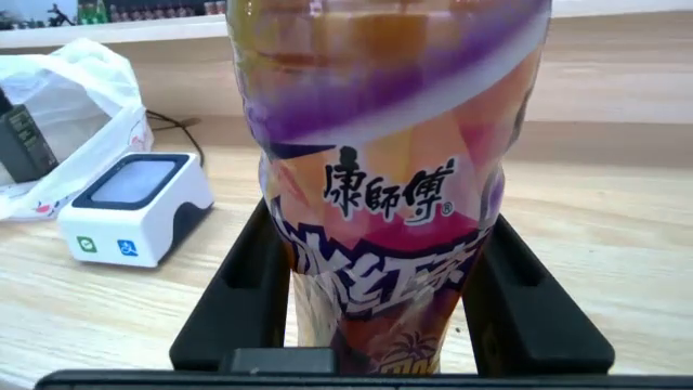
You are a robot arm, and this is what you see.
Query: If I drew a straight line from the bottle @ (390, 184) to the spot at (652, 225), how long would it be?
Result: 38.1 cm
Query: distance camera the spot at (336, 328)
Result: 9.5 cm
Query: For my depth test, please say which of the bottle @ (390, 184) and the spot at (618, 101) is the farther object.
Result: the spot at (618, 101)
